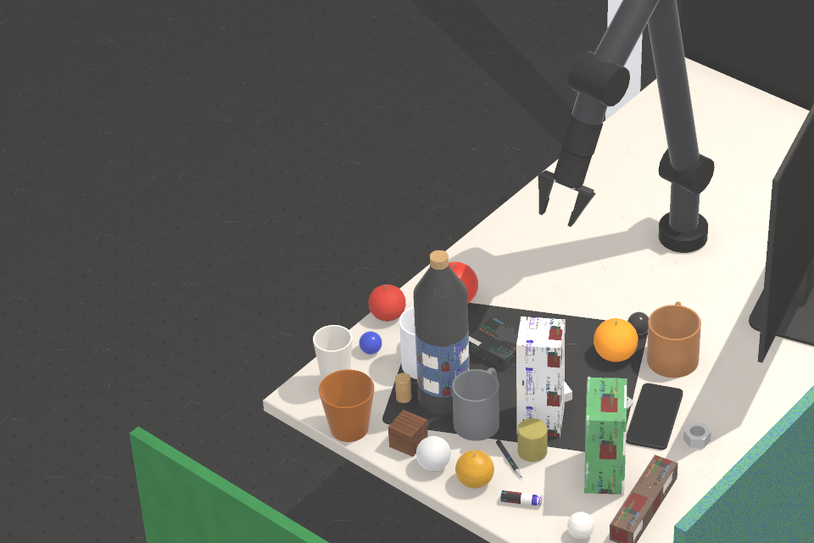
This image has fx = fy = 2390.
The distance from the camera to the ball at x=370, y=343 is 4.1 meters.
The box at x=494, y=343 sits 4.1 meters from the camera.
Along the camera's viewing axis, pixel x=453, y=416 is 4.0 meters out.
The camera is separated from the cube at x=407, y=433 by 3.9 meters.
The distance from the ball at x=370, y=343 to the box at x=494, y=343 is 0.2 meters.
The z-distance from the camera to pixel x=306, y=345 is 5.2 meters.
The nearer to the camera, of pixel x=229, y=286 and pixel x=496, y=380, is pixel x=496, y=380.
